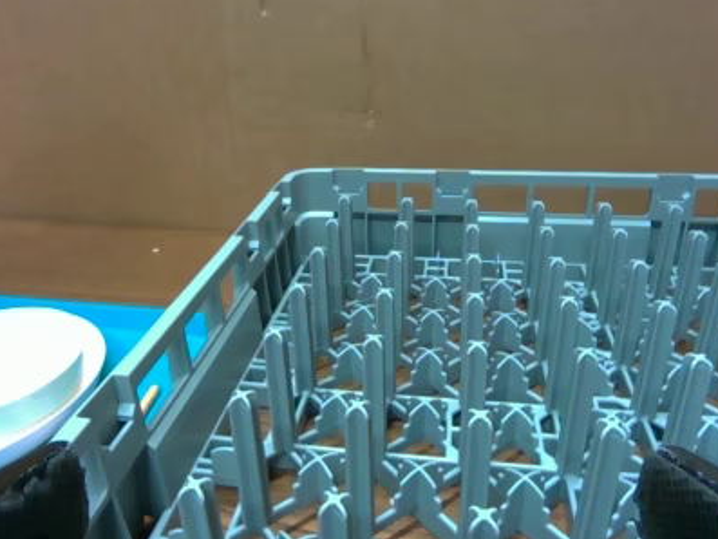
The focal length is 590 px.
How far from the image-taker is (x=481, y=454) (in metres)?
0.252

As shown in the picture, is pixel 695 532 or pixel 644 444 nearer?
pixel 695 532

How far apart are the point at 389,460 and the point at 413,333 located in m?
0.146

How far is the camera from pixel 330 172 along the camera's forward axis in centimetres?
53.0

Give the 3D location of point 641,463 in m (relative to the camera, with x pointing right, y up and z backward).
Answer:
(0.152, -0.105, -0.315)

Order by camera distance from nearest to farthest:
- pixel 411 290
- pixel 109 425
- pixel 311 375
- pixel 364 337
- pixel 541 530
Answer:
pixel 109 425
pixel 541 530
pixel 311 375
pixel 364 337
pixel 411 290

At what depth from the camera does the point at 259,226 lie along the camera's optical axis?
17.05 inches

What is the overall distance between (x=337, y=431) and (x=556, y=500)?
127 millimetres

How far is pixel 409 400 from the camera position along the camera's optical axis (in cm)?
36.2

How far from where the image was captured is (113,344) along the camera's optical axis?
18.17 inches

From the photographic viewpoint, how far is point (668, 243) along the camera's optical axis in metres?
0.482

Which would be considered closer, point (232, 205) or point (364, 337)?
point (364, 337)

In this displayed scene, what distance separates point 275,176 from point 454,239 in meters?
0.216

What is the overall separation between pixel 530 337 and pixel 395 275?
11.0 cm

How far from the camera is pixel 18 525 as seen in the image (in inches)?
3.08

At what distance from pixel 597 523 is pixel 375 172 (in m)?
0.344

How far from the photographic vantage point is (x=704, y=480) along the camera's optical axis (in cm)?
7.9

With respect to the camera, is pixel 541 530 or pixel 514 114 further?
pixel 514 114

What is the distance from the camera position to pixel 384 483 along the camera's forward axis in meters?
0.311

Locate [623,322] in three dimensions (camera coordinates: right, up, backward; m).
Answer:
(0.183, -0.037, -0.404)

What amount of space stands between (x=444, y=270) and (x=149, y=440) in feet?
1.037

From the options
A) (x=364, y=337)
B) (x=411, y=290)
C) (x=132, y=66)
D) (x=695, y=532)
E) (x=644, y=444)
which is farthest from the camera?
(x=132, y=66)

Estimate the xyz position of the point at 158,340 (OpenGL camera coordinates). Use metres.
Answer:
(-0.098, -0.035, -0.289)
